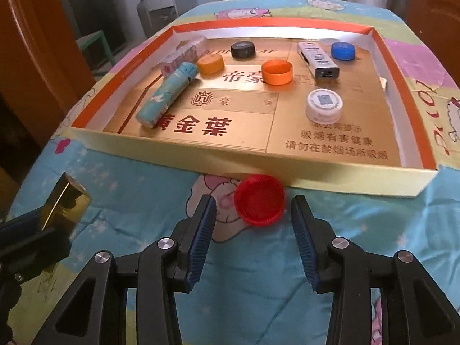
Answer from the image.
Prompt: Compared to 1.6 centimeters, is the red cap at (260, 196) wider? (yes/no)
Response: yes

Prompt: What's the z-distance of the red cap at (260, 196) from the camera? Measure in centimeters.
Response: 13.0 centimeters

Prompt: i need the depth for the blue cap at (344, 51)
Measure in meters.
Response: 0.225 meters

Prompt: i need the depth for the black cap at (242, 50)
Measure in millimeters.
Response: 246 millimeters

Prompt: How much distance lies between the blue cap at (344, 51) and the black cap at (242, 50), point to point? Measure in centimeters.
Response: 11.9 centimeters

